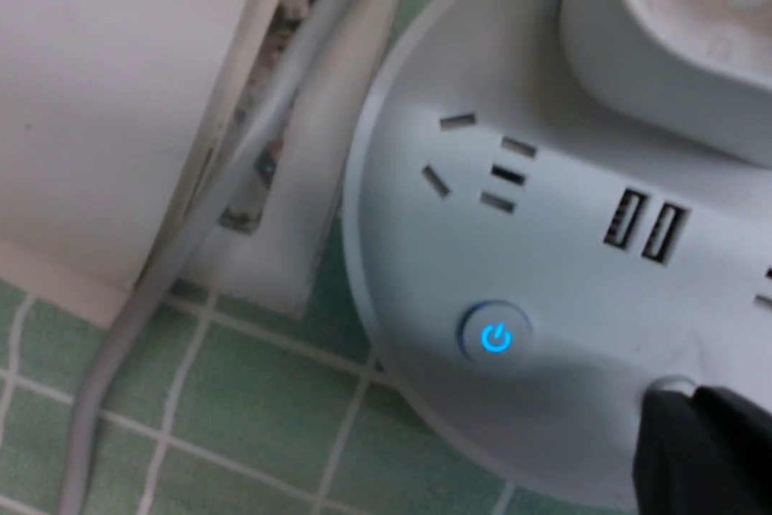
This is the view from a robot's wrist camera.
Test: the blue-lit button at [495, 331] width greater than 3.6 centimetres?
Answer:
no
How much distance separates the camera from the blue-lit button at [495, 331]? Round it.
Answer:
roughly 14 centimetres
